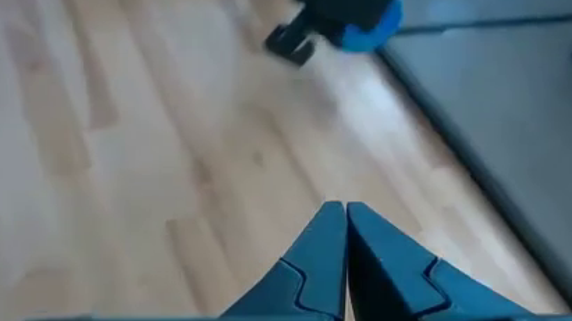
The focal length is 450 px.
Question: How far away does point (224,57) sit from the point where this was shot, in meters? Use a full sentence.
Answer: From the lens, point (224,57) is about 0.613 meters away.

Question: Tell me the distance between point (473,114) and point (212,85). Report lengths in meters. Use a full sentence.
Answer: From point (473,114) to point (212,85) it is 1.926 meters.

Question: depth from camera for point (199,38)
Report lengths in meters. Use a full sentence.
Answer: Along the camera's viewing axis, point (199,38) is 0.624 meters out.

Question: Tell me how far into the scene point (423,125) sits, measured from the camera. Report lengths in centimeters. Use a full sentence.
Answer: Seen from the camera, point (423,125) lies at a depth of 65.3 centimeters.

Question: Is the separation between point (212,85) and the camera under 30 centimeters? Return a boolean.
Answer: False

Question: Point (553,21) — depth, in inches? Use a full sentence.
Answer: The distance between the lens and point (553,21) is 121.9 inches.

